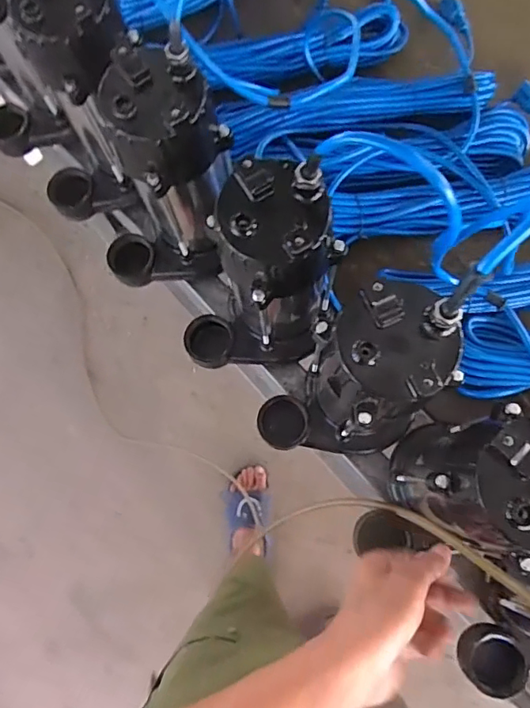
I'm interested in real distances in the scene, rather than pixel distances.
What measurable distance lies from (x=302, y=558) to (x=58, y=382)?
82.7 centimetres

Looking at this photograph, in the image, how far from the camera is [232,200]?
375 millimetres

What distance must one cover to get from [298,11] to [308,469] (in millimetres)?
1038

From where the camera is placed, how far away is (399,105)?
617mm

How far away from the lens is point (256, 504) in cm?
123.5

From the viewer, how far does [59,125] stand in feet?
2.119

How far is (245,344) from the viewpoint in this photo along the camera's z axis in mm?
558

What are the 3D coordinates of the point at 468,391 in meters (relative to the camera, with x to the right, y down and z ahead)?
(0.218, 0.040, 0.546)

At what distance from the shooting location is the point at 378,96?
2.020 feet

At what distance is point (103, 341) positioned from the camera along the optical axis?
4.827 feet

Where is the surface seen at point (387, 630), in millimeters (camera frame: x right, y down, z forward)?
(83, 189, 348)

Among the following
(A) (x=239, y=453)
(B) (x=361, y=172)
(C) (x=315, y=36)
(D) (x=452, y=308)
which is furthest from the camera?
(A) (x=239, y=453)

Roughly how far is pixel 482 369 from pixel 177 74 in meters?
0.415

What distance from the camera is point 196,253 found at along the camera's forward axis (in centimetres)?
58.3

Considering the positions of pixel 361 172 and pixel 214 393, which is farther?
pixel 214 393

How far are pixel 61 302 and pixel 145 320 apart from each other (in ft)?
0.792

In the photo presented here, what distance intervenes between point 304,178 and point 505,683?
0.472m

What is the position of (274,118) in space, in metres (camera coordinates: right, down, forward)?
(0.012, -0.277, 0.601)

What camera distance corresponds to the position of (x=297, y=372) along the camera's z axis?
572 mm

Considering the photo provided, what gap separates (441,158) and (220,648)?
60.9cm

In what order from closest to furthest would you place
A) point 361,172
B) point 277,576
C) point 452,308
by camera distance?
point 452,308 → point 361,172 → point 277,576

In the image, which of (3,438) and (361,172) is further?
(3,438)

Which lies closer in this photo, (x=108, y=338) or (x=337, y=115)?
(x=337, y=115)
